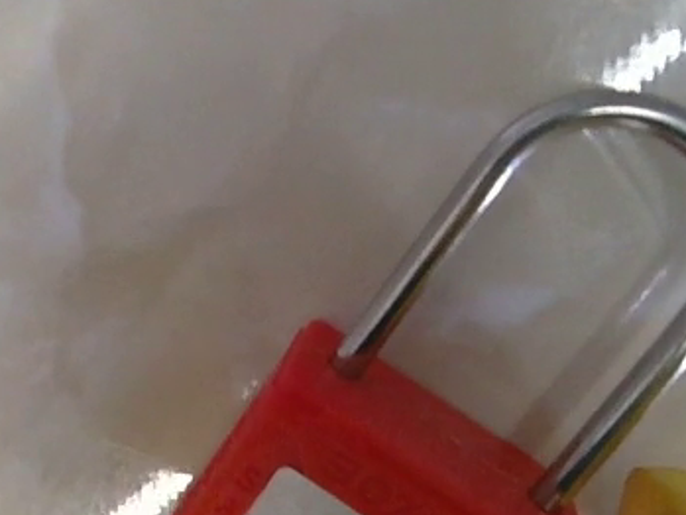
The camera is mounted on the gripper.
> Depth of the spot at pixel (85, 111) from the viewer? Reply in plain English.
9.7 cm from the camera.
> What's the range from the camera to the spot at pixel (203, 160)? Reply in plain English.
9.7 cm or so.
> How far from the camera would you say the spot at pixel (425, 335) is? Reply in plain English.
The camera is 9.9 cm from the spot at pixel (425, 335).
> Length of the straight line joining the spot at pixel (543, 50) and the spot at pixel (203, 160)? Reply in plain English.
roughly 4.3 cm
> Let me know whether the spot at pixel (287, 228) is farther from the camera than 20 cm.
No
> Depth of the spot at pixel (12, 59) from the viewer? Reply in plain English.
9.6 cm or so.
> What is the depth value of the spot at pixel (543, 50)? Reply in plain English.
It's about 8.8 cm away.
